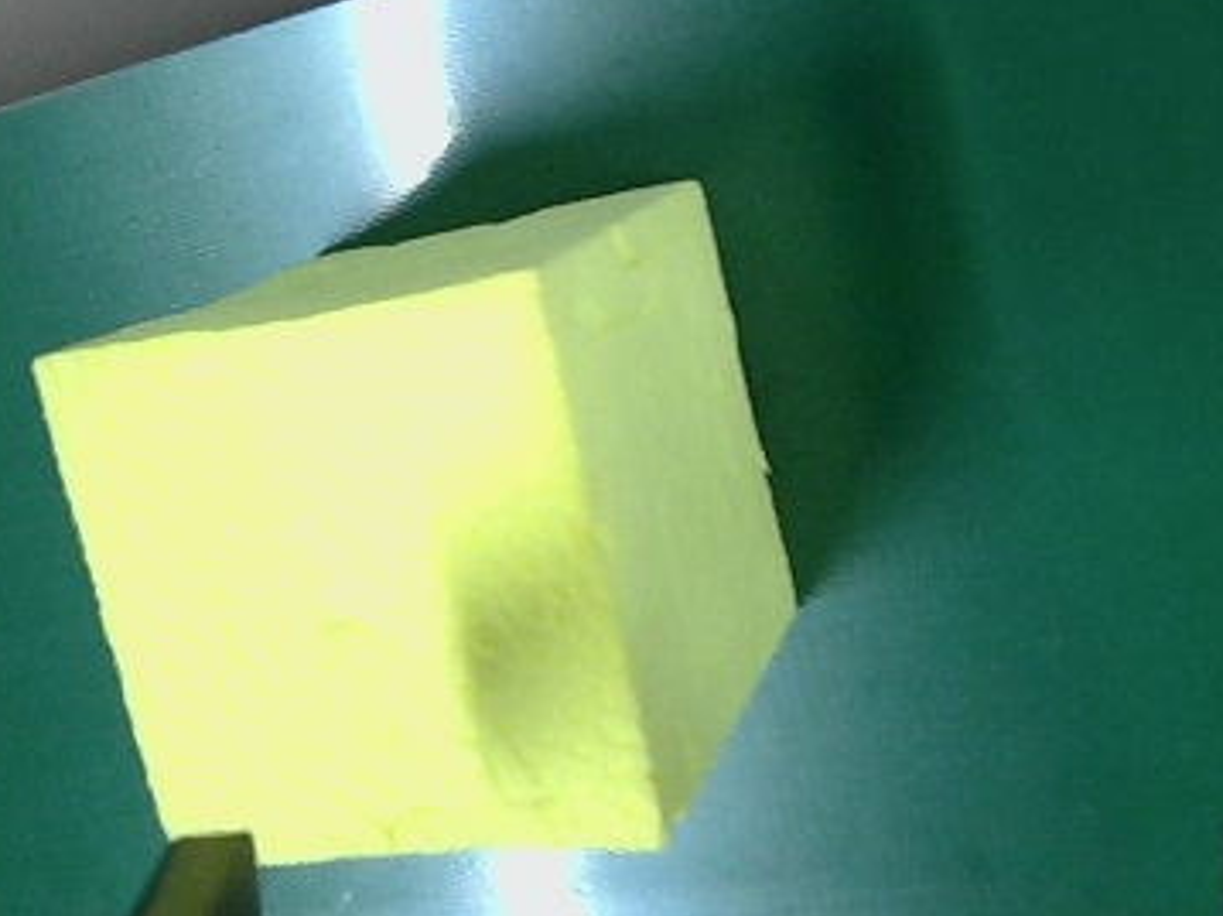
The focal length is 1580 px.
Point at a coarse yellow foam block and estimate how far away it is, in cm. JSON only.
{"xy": [428, 534], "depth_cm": 15.4}
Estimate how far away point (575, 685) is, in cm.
15.1
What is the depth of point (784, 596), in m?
0.204
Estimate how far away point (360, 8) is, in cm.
21.8
